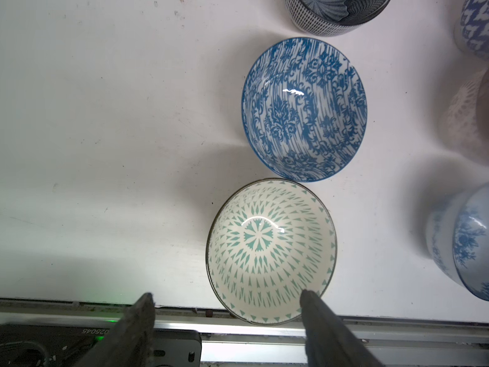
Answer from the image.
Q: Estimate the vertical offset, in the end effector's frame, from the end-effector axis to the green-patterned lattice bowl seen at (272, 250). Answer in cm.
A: 7.8 cm down
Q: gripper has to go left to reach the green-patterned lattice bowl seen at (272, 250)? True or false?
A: False
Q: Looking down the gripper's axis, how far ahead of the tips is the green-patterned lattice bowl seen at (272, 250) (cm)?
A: 11.2 cm
